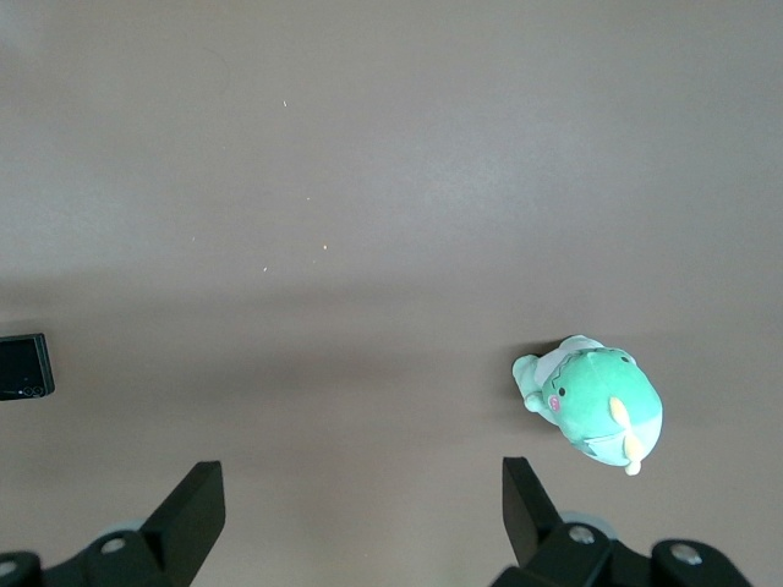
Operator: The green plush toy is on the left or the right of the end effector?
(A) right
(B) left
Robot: A
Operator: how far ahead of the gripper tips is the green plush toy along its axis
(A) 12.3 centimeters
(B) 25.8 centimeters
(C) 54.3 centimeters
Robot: B
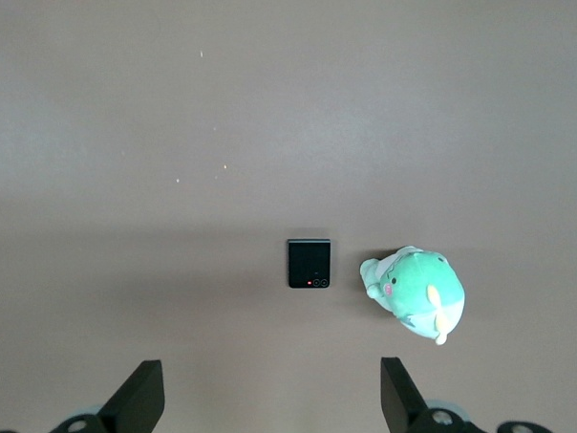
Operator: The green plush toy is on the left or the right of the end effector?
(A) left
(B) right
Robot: B
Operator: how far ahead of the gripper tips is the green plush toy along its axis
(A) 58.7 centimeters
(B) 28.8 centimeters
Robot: B
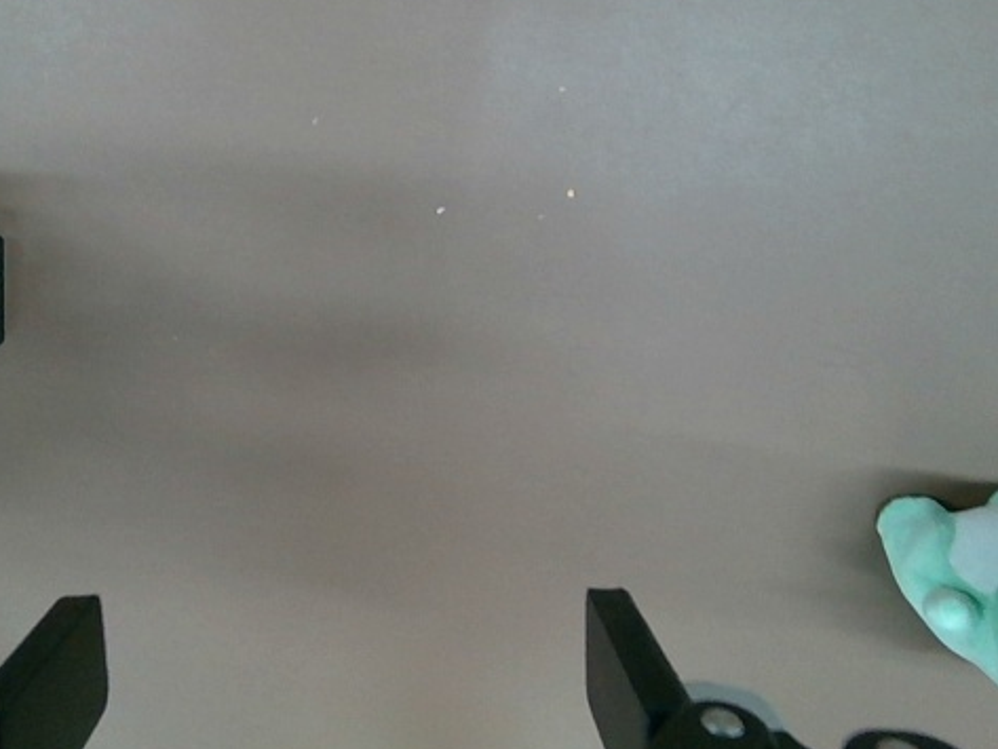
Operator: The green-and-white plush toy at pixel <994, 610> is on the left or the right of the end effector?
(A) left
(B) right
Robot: B
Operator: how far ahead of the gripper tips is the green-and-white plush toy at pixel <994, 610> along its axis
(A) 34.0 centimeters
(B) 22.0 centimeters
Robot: B
